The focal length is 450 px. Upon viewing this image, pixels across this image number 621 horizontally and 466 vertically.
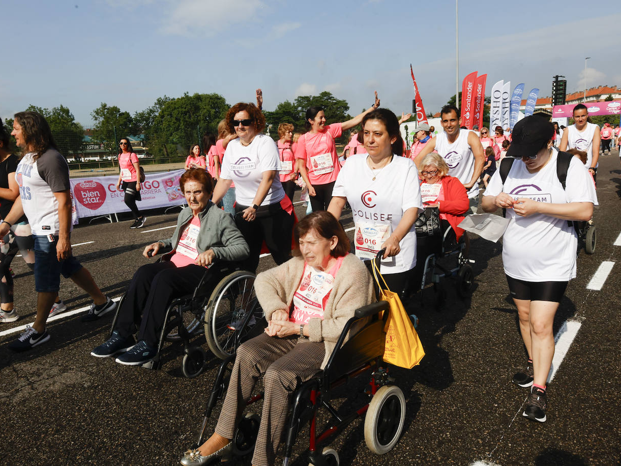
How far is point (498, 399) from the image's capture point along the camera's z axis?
2.96 m

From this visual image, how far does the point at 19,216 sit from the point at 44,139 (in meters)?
0.86

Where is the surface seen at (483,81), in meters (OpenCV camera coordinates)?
(8.83, -7.70, 22.73)

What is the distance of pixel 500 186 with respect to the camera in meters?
2.92

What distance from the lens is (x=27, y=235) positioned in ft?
14.0

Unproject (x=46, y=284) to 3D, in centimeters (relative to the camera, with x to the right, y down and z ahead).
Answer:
(-232, 45, 399)

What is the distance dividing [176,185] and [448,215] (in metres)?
9.65

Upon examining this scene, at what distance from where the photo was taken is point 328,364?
2.20m

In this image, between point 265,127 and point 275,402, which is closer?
point 275,402

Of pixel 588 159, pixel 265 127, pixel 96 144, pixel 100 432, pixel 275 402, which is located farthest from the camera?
pixel 96 144

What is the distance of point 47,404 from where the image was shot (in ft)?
10.5

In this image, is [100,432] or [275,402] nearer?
[275,402]

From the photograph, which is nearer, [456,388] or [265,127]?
[456,388]

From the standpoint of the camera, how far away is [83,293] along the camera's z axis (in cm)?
560

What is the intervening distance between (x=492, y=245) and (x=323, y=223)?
551 cm

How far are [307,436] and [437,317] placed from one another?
7.01 feet

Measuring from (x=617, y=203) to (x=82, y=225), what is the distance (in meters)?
12.6

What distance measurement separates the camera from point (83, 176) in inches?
446

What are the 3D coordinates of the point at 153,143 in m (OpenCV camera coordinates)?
(-5.84, -3.35, 16.88)

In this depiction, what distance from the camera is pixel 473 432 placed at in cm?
264

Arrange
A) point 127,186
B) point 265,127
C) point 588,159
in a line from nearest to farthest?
point 265,127
point 588,159
point 127,186

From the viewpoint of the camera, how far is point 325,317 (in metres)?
2.49

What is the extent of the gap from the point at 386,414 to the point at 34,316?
4165mm
